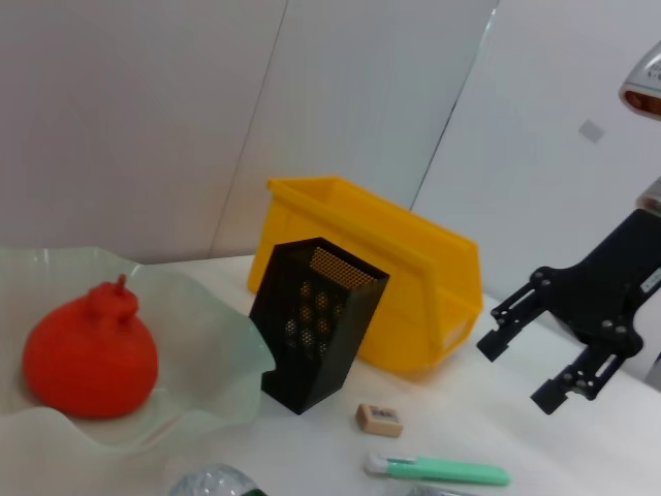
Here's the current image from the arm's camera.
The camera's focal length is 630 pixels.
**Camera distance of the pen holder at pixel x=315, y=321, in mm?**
460 mm

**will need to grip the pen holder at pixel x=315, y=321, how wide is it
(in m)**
0.094 m

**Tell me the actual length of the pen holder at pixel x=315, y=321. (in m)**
0.133 m

